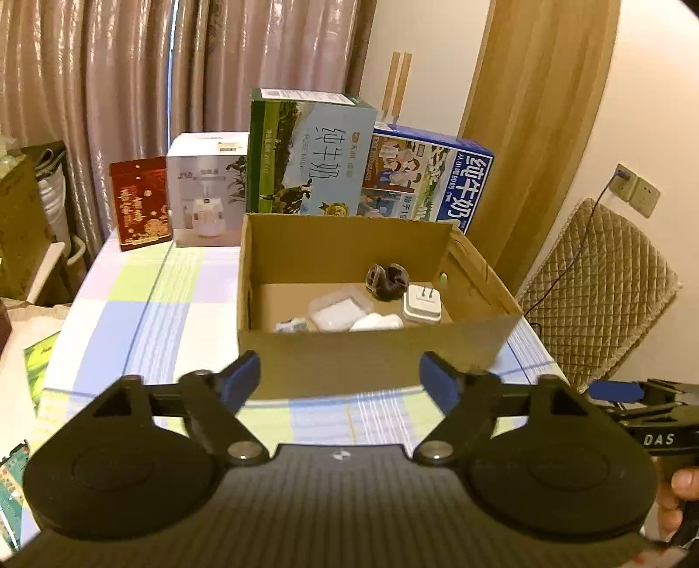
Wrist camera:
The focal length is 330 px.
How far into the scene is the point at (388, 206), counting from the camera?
65.4 cm
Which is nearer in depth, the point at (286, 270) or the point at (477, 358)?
the point at (477, 358)
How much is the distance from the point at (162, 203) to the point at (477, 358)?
56.9 cm
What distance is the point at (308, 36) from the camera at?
111.8 cm
